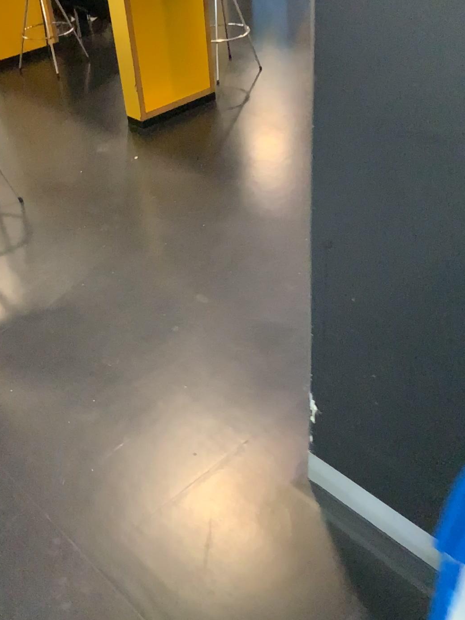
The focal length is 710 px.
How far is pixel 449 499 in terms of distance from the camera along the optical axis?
1.48ft

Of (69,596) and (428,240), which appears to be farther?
(69,596)

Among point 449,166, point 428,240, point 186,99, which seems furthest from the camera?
point 186,99

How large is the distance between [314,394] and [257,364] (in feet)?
1.63

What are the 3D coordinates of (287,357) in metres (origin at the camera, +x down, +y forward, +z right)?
(0.13, 1.96, 0.15)

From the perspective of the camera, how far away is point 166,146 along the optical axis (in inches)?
122

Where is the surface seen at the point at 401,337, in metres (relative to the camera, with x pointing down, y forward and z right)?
(0.05, 1.19, 0.28)

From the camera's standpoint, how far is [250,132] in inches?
125

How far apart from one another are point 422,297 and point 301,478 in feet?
2.17

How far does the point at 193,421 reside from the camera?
1788 millimetres

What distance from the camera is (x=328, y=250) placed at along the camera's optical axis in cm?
123

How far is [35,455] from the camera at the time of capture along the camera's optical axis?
5.67ft

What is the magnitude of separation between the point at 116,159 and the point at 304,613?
2.17 meters

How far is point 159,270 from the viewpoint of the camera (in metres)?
2.35

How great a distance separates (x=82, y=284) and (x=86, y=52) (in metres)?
2.48

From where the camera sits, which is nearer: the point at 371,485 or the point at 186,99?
the point at 371,485

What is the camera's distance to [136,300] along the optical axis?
2221 millimetres

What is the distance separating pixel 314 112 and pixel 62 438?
107 centimetres

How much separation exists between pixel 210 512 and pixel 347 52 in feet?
3.29

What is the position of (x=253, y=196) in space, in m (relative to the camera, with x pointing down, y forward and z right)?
(-0.43, 2.70, 0.08)

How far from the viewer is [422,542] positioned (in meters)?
1.42

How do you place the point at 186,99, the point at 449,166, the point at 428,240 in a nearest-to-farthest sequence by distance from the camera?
the point at 449,166 → the point at 428,240 → the point at 186,99
